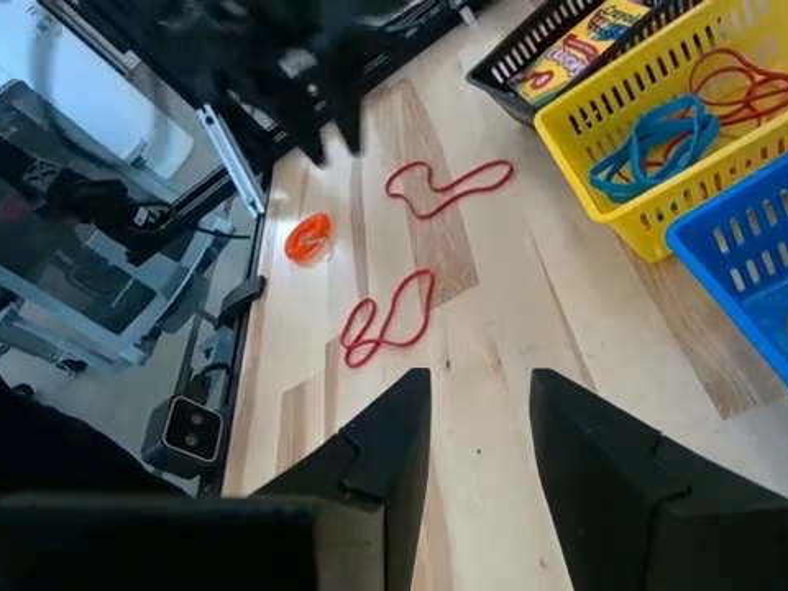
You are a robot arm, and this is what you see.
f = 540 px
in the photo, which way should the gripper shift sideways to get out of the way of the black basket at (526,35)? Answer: left
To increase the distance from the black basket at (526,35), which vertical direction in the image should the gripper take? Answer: down
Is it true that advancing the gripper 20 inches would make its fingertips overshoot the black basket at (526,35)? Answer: Yes.
